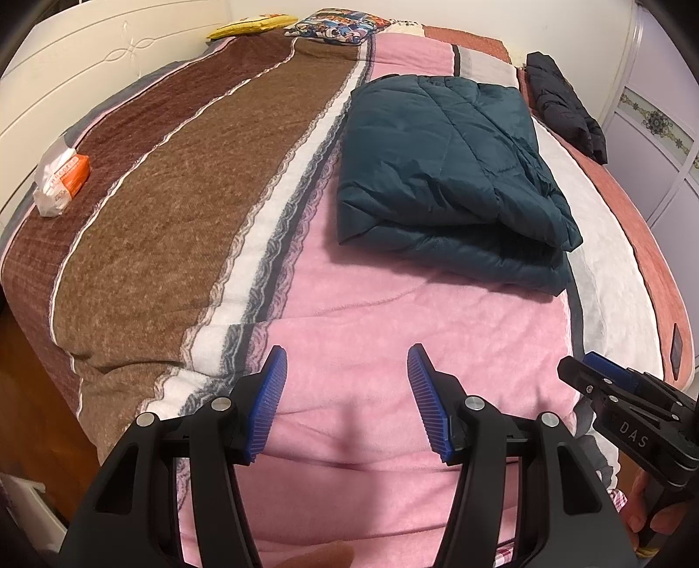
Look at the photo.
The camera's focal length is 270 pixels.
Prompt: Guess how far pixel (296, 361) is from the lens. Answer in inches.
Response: 7.3

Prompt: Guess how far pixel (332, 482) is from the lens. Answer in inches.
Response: 5.9

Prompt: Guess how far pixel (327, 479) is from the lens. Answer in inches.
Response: 6.0

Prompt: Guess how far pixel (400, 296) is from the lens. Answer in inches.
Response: 8.7

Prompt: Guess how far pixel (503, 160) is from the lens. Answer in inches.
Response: 7.1

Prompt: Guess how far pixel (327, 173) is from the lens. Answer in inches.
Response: 11.6

